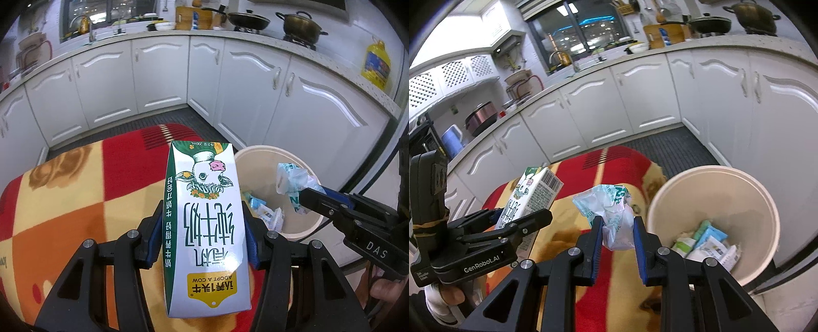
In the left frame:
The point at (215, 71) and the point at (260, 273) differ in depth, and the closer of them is the point at (260, 273).
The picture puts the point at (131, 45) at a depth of 30.6 in.
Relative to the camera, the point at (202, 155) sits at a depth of 4.2 in.
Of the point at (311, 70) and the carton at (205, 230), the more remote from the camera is the point at (311, 70).
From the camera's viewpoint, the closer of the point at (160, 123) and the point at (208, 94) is the point at (208, 94).
